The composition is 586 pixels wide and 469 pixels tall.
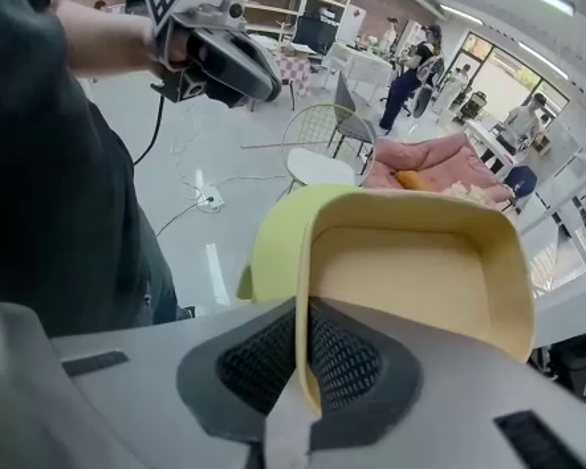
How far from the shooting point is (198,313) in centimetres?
99.5

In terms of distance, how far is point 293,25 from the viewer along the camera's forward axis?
282.8 centimetres

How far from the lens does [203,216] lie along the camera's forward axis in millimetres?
1332

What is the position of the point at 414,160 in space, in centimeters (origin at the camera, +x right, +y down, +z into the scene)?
(88.1, -51.4, 123.9)

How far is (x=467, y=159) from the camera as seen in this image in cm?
103.0

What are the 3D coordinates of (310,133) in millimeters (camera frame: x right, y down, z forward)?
(200, -1175, 2133)

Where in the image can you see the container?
[419,269]

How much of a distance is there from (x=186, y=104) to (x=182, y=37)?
252.9 centimetres

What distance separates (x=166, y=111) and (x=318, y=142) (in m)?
1.773

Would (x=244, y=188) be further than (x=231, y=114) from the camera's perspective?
No

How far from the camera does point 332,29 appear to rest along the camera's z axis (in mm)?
2894

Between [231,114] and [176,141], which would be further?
[231,114]

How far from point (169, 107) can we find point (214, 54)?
2511mm

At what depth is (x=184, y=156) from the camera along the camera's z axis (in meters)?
1.543

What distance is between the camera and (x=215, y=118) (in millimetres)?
1890

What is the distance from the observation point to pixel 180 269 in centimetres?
113.3

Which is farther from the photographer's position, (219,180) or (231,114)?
(231,114)

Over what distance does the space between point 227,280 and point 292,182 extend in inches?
36.91
